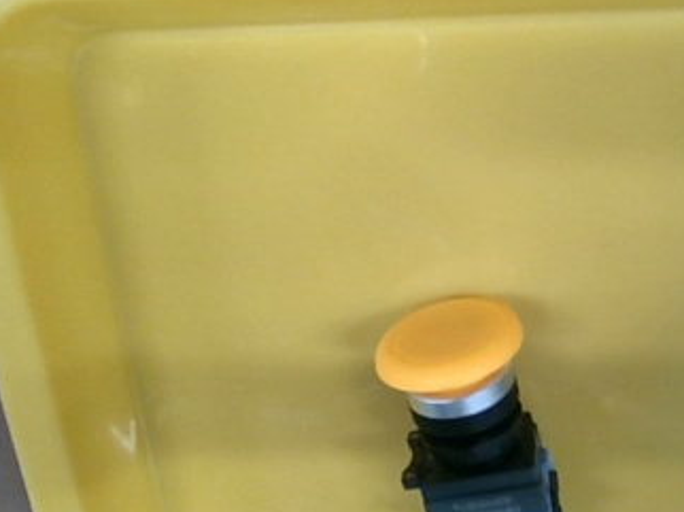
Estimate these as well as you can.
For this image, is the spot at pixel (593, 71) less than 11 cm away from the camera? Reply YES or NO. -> NO
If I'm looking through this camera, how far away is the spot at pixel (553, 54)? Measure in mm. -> 202 mm
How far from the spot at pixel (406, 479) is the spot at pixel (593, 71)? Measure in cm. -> 11.7 cm
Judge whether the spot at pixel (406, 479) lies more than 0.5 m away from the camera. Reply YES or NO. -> NO
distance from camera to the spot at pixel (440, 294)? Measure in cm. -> 23.1 cm
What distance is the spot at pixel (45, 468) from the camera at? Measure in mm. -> 237 mm
